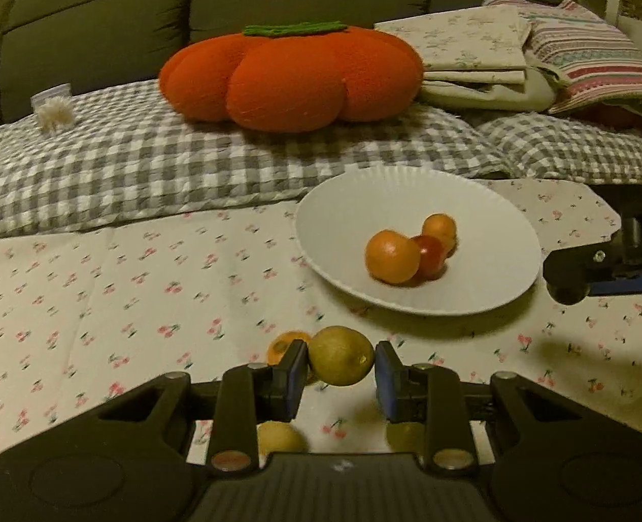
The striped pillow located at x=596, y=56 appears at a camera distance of 49.0 cm.
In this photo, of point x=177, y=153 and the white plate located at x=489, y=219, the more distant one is point x=177, y=153.
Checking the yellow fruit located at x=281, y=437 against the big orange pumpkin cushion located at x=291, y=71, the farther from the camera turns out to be the big orange pumpkin cushion.
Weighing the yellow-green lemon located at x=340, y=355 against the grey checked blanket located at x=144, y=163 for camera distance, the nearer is the yellow-green lemon.
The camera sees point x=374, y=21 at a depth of 75.6 cm.
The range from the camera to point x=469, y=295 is 26.9 cm.
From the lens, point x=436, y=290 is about 28.8 cm away.
